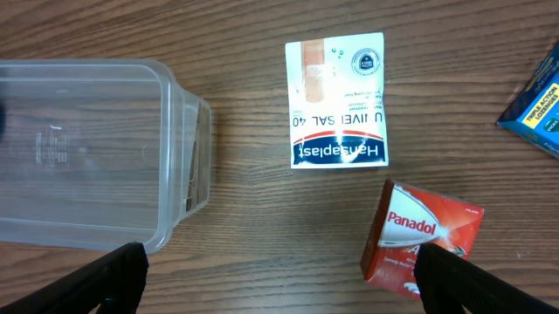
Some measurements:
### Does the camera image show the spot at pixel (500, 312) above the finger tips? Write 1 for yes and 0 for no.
0.

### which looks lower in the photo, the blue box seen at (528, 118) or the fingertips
The fingertips.

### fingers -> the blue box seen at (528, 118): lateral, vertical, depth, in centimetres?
18.9 centimetres right; 0.9 centimetres up; 13.3 centimetres forward.

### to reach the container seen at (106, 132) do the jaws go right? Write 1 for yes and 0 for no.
0

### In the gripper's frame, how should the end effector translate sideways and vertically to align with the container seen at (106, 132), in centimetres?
18.8 centimetres left; 3.3 centimetres down.

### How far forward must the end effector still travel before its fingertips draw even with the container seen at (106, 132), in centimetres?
21.7 centimetres.

